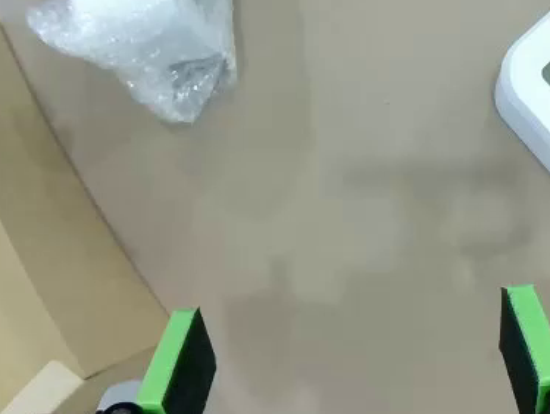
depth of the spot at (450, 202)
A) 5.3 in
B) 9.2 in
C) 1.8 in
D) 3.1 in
B
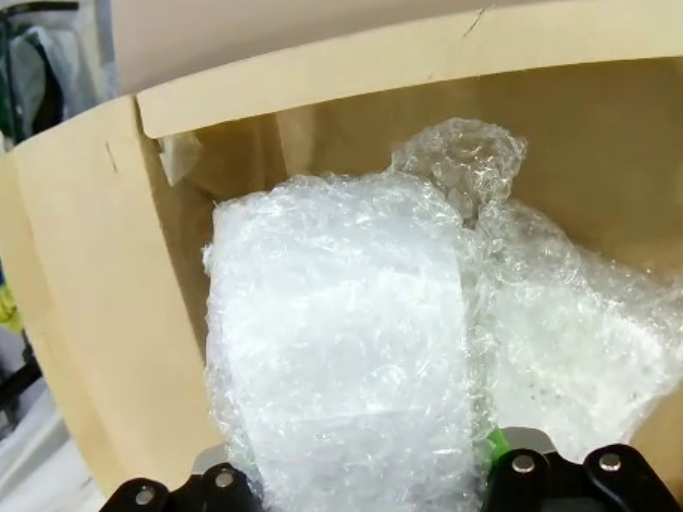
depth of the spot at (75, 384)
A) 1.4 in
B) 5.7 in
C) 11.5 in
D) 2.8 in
C
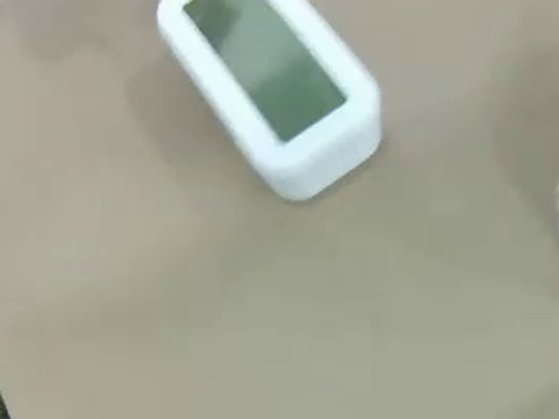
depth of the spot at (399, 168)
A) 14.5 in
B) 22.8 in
A
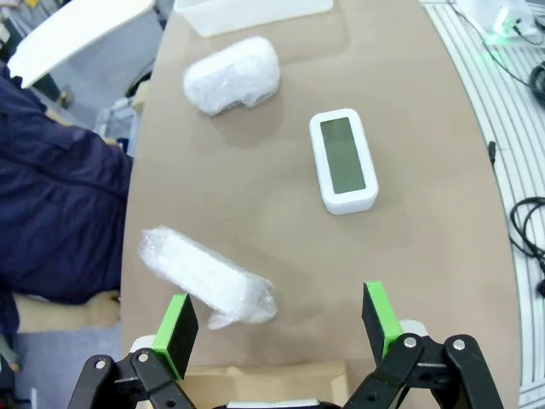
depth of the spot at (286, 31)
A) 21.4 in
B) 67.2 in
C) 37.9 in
A
